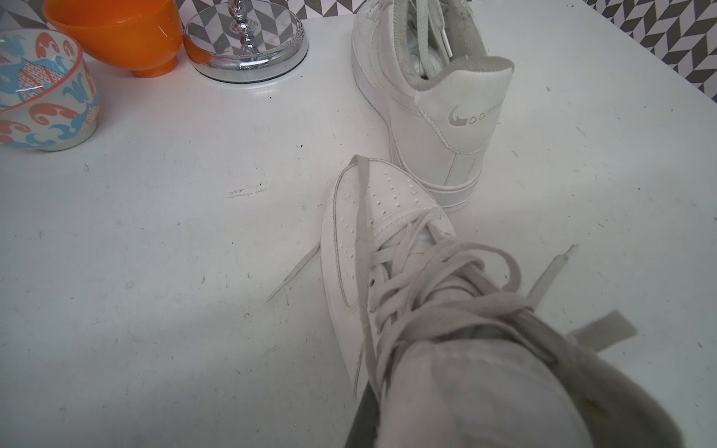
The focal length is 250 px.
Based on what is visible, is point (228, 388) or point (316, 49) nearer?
point (228, 388)

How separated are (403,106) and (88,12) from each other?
377mm

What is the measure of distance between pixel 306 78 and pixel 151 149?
0.182m

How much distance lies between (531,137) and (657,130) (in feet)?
0.543

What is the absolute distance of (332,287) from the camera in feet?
0.517

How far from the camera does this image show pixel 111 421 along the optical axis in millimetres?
153

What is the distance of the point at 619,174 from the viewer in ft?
0.877

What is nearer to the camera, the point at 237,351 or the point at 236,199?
the point at 237,351

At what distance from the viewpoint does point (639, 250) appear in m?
0.227

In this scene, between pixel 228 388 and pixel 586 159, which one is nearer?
pixel 228 388

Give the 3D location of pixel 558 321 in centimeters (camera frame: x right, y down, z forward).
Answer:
(14.1, 6.1, 19.5)

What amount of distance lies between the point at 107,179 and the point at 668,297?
1.644ft

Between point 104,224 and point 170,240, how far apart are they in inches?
2.35

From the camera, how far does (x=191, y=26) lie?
30.9 cm

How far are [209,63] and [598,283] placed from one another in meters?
0.455

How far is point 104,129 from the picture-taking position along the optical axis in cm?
25.7

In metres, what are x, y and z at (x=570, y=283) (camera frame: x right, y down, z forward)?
(0.163, 0.036, 0.210)

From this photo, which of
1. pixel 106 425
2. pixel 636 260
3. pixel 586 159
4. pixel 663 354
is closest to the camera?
pixel 106 425

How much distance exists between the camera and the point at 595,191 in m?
0.255

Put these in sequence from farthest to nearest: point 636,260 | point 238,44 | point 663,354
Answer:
point 238,44 → point 636,260 → point 663,354

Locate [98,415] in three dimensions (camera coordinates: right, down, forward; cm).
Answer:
(-17.2, 10.2, 15.4)

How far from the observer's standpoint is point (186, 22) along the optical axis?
13.28 inches

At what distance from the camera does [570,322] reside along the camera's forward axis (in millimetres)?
196
